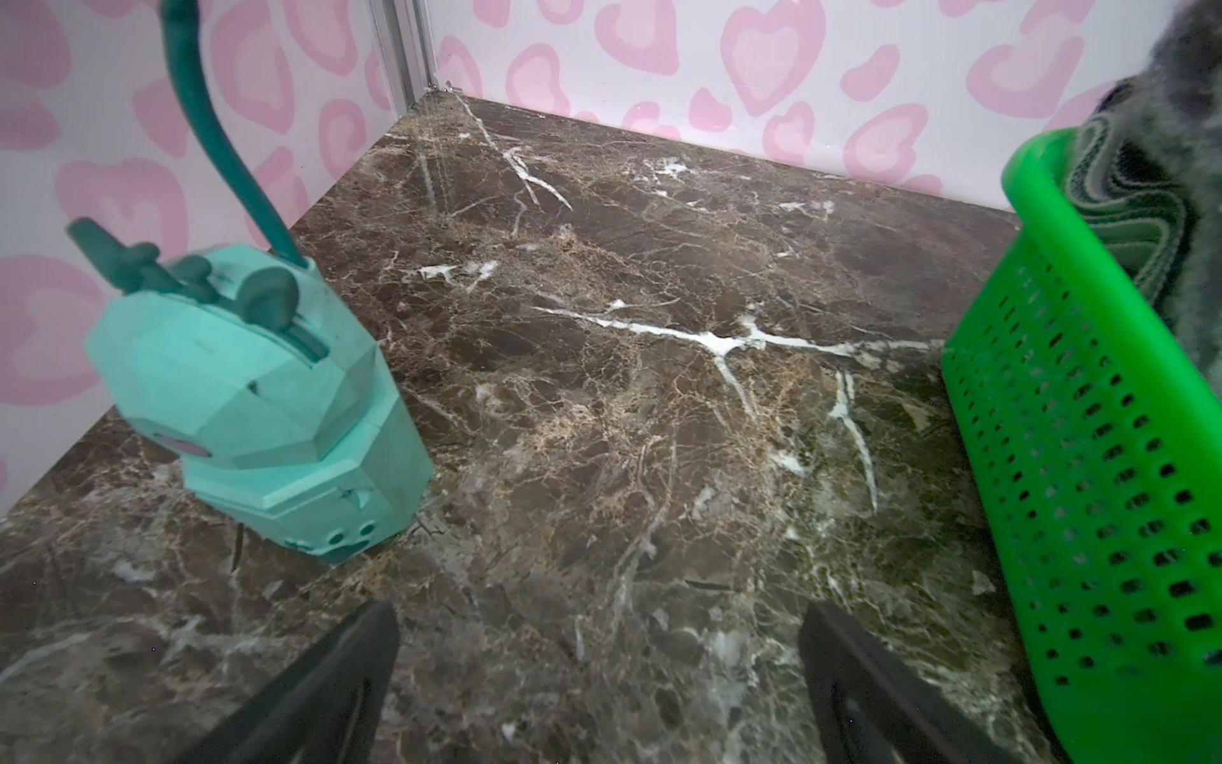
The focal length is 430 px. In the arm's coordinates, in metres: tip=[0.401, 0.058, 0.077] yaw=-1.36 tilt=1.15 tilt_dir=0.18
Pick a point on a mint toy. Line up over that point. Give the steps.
Mint toy: pixel (265, 396)
Going straight down, the gripper lands at: (585, 664)
Offset right in the picture ≈ -0.078 m
Offset up in the picture ≈ 0.038 m
Picture right, in the arm's axes = (cos(yaw), sin(yaw)) = (cos(-1.36), sin(-1.36)) = (0.209, -0.978)
Picture up, in the arm's axes = (-sin(yaw), cos(yaw)) = (0.978, 0.209)
Move = offset right × picture right + offset up × picture up = -0.078 × (0.209, -0.978) + 0.038 × (0.978, 0.209) = (0.021, 0.084) m
New position = tip + move = (0.401, 0.058) + (0.021, 0.084) = (0.422, 0.142) m
Distance to move = √(0.021² + 0.084²) = 0.087 m
Lined up before the move (within 0.02 m)? 0.087 ≥ 0.02, so no
